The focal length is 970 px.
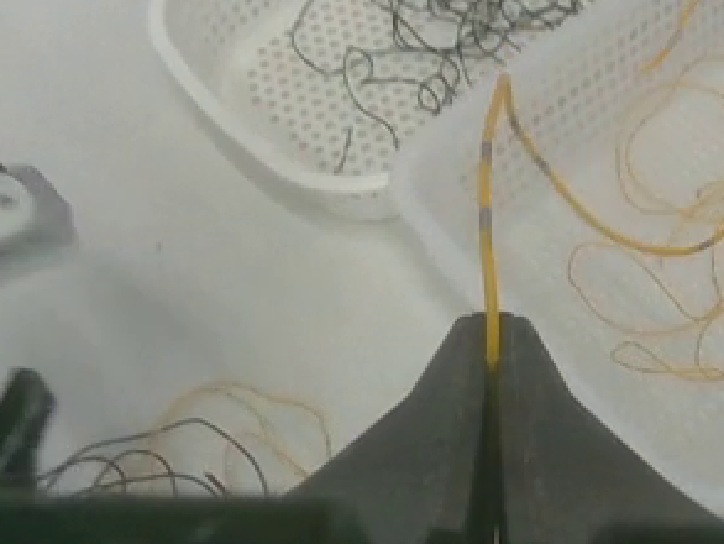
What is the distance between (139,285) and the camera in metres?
0.638

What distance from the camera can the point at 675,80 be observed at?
0.632 m

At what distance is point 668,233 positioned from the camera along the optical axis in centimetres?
59.7

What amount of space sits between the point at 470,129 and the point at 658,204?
14.8cm

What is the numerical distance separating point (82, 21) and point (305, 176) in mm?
289

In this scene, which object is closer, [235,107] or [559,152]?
[559,152]

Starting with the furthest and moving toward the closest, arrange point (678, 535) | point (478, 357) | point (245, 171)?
point (245, 171), point (478, 357), point (678, 535)

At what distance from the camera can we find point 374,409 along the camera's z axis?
58.0 centimetres

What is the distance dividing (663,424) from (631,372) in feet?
0.119

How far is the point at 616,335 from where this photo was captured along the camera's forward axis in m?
0.573

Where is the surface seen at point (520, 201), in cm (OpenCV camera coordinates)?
(10.2, -4.5, 61.0)

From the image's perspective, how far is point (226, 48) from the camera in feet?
2.281

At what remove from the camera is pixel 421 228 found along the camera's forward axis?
0.514 metres

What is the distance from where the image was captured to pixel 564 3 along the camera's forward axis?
2.263 feet

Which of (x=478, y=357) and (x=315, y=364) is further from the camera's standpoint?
(x=315, y=364)

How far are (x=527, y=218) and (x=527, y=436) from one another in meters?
0.529

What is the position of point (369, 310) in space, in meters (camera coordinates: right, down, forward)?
(0.006, 0.024, 0.609)
